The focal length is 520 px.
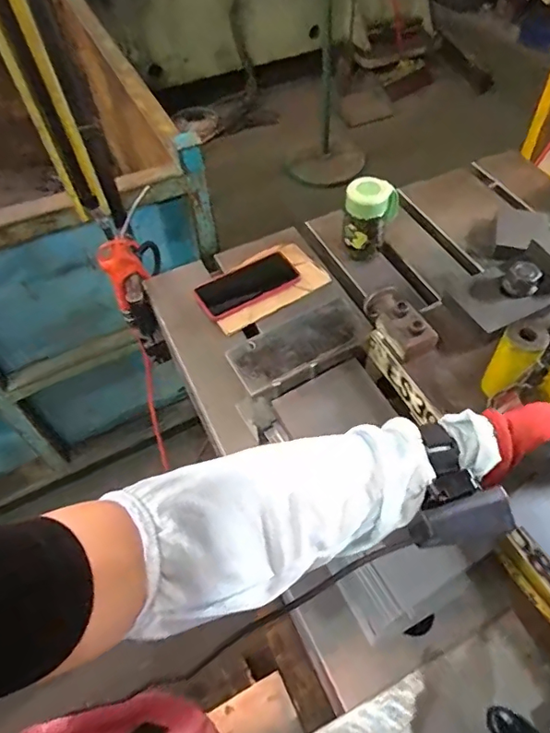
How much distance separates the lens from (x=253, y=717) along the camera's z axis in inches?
48.71

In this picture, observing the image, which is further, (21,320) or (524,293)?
(21,320)

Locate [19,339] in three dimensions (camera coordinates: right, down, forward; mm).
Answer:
(-628, -68, 1303)

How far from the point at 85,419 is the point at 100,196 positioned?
0.93 m

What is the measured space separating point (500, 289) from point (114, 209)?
0.72m

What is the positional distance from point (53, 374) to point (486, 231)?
3.374 feet

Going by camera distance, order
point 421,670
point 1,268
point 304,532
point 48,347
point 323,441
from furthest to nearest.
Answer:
1. point 48,347
2. point 1,268
3. point 421,670
4. point 323,441
5. point 304,532

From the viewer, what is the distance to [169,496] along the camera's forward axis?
30.4cm

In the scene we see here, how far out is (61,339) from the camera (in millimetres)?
1364

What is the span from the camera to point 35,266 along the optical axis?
1.10 metres

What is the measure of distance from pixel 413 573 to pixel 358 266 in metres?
0.53

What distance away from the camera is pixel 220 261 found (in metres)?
0.89

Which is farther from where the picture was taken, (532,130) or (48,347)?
(48,347)

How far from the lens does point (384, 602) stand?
553mm

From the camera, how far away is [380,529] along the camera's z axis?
14.41 inches

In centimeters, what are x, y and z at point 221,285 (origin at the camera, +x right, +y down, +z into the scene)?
(-8.6, -13.4, 84.7)

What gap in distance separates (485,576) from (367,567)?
0.13 meters

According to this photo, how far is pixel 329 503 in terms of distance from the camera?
34.7 centimetres

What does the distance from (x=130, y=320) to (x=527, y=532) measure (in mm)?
718

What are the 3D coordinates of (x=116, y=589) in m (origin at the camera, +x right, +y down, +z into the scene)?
(-0.079, 0.112, 0.268)

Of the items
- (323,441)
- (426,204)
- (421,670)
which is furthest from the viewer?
(426,204)

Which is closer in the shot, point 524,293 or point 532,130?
point 524,293

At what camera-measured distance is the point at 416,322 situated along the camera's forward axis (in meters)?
0.57
